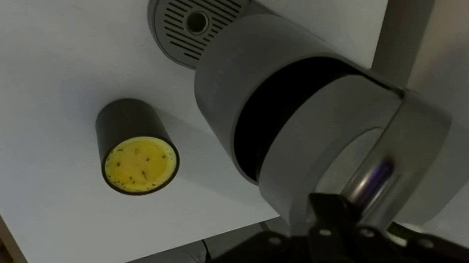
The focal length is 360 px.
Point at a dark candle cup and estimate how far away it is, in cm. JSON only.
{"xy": [141, 163], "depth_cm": 44.1}
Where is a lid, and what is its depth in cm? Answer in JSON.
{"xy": [327, 127], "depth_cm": 21.0}
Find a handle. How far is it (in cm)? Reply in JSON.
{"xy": [415, 141], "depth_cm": 19.1}
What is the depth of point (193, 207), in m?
0.658
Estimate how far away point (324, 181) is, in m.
0.207
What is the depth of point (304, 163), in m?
0.211
